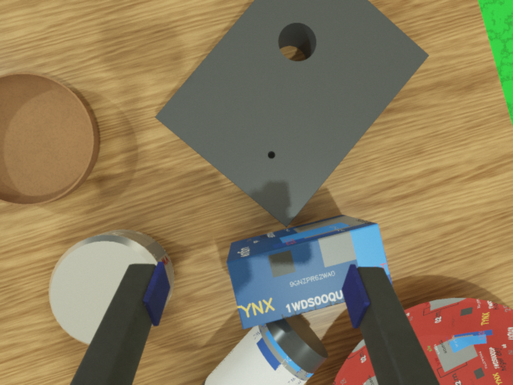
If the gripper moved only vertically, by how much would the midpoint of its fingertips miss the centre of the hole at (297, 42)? 153 millimeters.
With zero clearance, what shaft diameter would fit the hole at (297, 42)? 29 millimeters.
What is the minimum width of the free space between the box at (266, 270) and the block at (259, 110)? 7 millimeters.
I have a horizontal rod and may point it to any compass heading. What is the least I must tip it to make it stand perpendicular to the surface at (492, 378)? 90 deg.
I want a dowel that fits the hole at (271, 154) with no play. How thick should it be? 6 millimeters.
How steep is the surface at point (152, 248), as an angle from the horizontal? 90 deg.
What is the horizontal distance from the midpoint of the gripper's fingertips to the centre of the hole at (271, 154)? 65 millimeters.
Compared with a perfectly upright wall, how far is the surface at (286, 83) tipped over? 90 deg.
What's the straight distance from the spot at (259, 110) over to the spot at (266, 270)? 116 millimeters.
